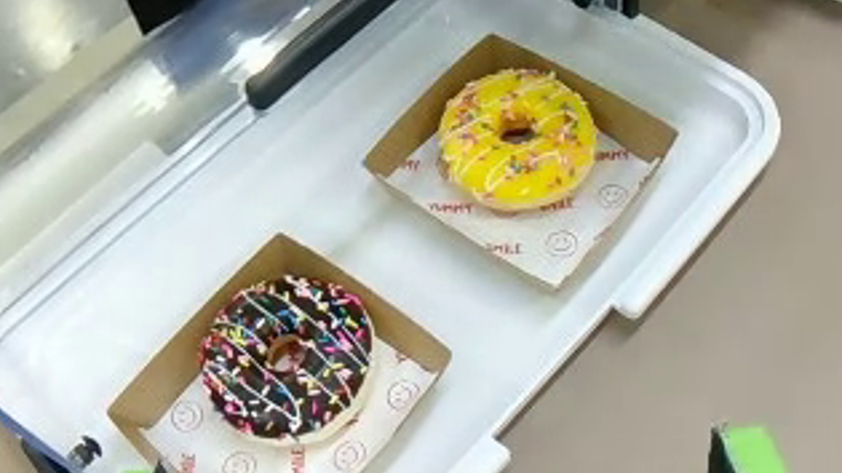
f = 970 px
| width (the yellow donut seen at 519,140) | 9.3cm |
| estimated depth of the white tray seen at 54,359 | 54.9cm |
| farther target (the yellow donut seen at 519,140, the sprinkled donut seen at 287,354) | the yellow donut |
